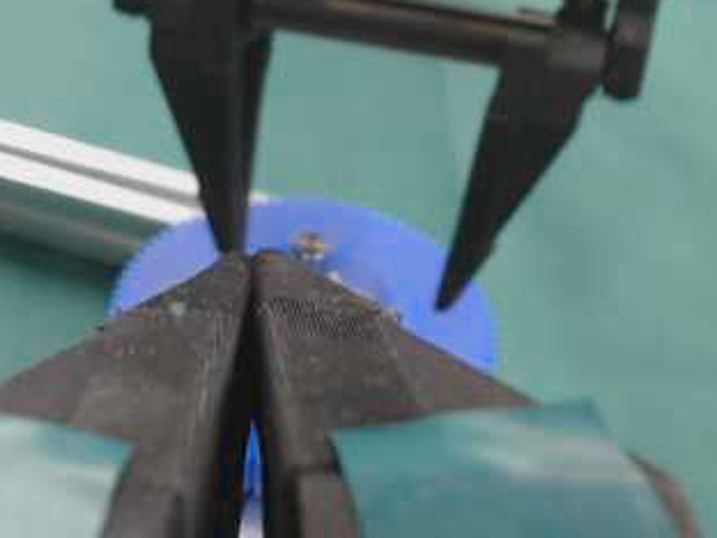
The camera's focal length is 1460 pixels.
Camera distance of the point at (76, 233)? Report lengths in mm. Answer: 477 mm.
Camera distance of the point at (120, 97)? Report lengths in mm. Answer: 551 mm.
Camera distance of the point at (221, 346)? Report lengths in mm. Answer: 89 mm.
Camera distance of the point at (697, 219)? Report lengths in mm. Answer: 538 mm.
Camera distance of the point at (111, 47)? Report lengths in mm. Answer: 576 mm.
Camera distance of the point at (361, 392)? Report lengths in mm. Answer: 79 mm.
